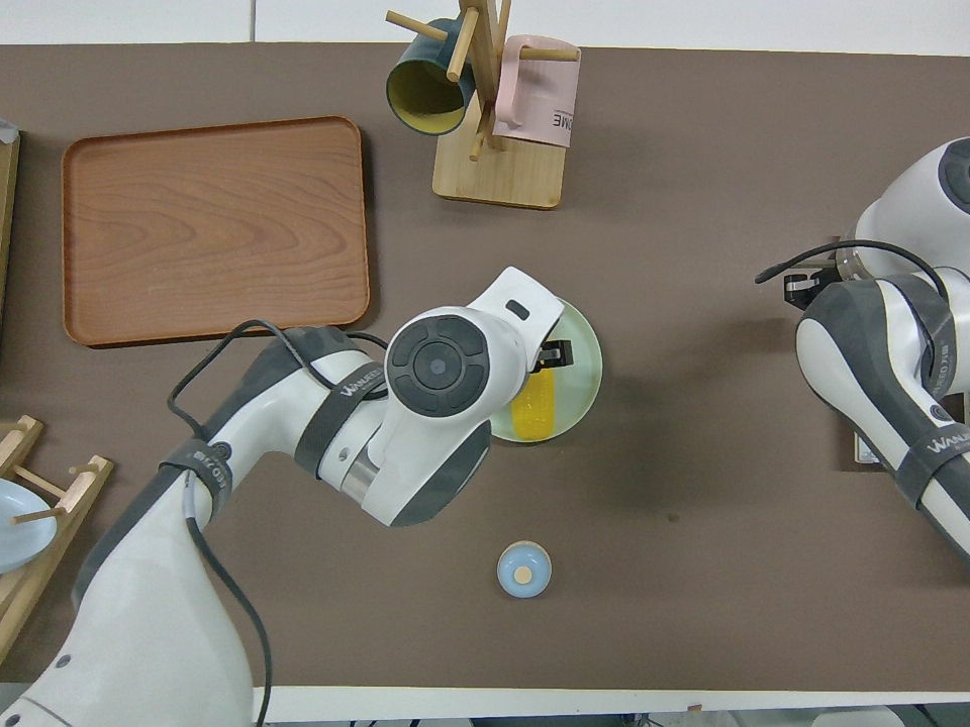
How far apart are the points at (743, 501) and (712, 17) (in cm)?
61.7
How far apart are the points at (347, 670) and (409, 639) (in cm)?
8.2
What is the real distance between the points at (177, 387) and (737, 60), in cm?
80.9
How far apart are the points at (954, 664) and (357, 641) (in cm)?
70.7
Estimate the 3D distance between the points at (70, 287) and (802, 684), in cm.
100.7
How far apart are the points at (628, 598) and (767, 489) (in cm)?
21.3
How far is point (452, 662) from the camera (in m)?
0.82
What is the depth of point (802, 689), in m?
0.82
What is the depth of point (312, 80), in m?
0.88
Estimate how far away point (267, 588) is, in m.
0.82
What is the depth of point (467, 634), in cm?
81.9
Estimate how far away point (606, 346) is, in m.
0.85
